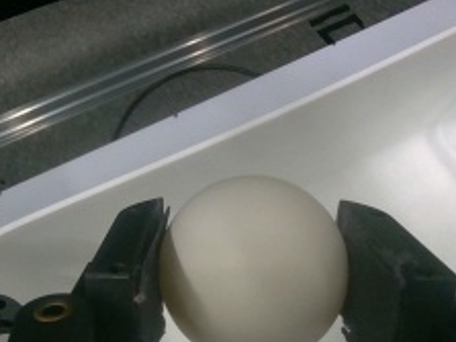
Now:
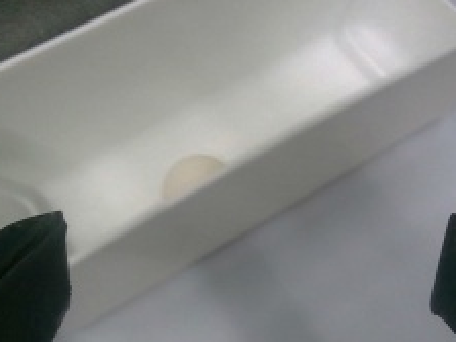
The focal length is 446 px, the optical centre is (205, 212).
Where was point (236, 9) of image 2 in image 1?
[338, 121]
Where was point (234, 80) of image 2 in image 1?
[317, 179]
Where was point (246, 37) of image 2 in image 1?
[340, 143]
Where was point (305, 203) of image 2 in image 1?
hidden
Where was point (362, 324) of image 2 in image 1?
out of view
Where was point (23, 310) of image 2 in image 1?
on the gripper
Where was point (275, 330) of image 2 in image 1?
out of view
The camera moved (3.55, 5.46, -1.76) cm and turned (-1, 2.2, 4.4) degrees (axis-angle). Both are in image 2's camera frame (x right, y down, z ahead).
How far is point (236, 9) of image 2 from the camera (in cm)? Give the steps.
Match in image 1: (338, 121)
Lens distortion: small
Without the rotation = (338, 121) rotated by (1, -2.2, -4.4) degrees = (312, 105)
Shift in y = 105 - 9 = 96 px
Pixels from centre = 105 - 212 = -107 px
Depth = (focal length * move down - pixels from centre * move ahead) / shift = (446 * 5.46 - (-107) * (-1.76)) / 96 = (2435.16 - 188.32) / 96 = 2246.84 / 96 = 23.4 cm
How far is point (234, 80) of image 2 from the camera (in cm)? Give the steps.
Match in image 1: (317, 179)
Lens distortion: small
Without the rotation = (317, 179) rotated by (1, -2.2, -4.4) degrees = (296, 164)
Shift in y = 164 - 80 = 84 px
Pixels from centre = 164 - 212 = -48 px
Depth = (focal length * move down - pixels from centre * move ahead) / shift = (446 * 5.46 - (-48) * (-1.76)) / 84 = (2435.16 - 84.48) / 84 = 2350.68 / 84 = 28.0 cm
